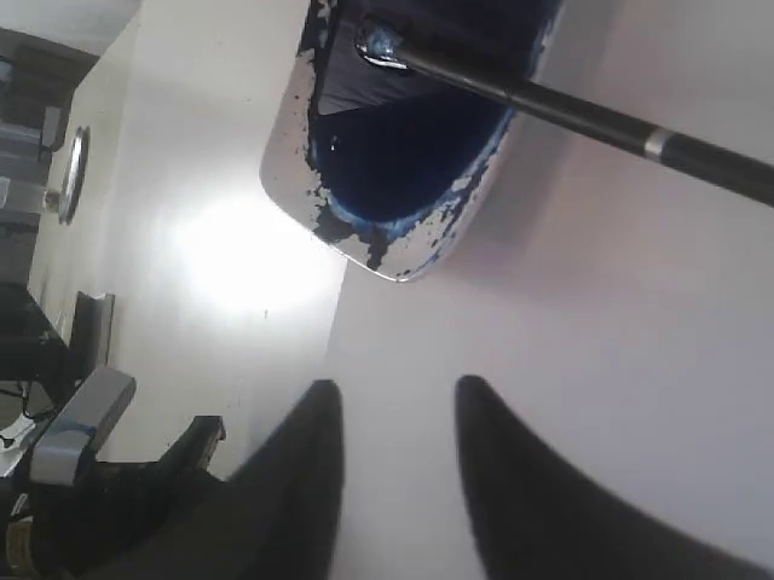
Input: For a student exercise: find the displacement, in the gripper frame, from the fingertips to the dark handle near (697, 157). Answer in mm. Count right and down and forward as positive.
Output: (+81, -44, +56)
